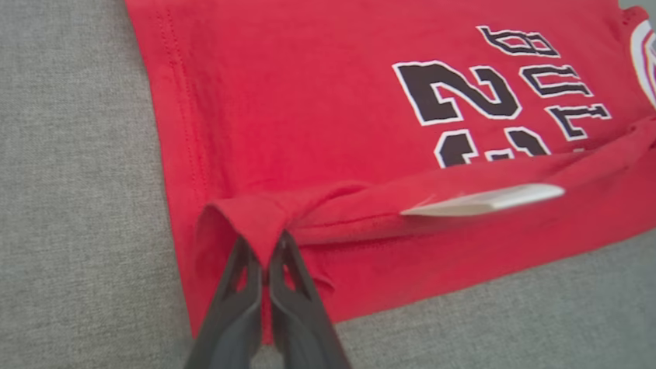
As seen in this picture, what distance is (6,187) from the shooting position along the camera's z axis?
13.3 cm

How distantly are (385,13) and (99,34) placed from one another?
6.66 inches

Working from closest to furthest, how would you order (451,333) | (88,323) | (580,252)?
(88,323) < (451,333) < (580,252)

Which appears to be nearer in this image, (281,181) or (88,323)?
(88,323)

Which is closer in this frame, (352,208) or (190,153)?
(352,208)

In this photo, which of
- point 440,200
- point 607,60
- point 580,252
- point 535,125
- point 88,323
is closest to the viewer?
point 88,323

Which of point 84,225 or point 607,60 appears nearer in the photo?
point 84,225

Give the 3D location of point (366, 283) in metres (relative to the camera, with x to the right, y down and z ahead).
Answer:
(0.016, 0.042, 0.163)

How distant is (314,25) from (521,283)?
0.581 ft

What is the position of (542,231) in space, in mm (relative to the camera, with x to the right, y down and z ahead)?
(112, 25, 214)

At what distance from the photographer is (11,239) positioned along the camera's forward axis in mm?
126

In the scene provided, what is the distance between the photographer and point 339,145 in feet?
0.634

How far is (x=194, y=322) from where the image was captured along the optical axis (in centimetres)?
13.1

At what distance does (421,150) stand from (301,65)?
0.077 metres

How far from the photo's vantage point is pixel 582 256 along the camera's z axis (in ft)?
0.745

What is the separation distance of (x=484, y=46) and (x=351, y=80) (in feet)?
0.369

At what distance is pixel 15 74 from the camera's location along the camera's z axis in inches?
6.14

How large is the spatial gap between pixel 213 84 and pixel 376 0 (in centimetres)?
13.5

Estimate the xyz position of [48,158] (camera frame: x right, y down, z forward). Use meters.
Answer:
(-0.115, -0.012, 0.144)

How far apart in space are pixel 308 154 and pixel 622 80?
0.900ft

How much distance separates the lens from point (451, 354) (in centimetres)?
17.3

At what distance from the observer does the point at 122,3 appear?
0.196 meters

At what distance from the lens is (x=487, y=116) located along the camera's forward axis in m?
0.241
